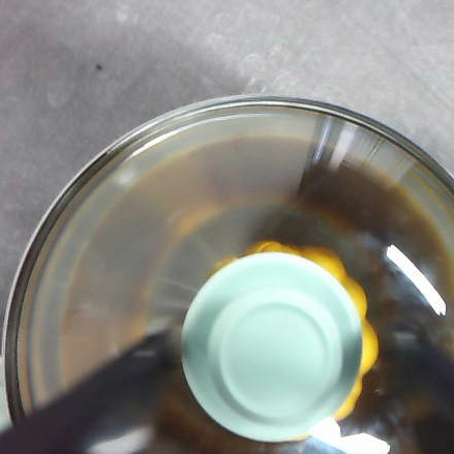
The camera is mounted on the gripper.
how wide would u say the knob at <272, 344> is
4.3 centimetres
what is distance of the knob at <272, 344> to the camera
10.2 centimetres
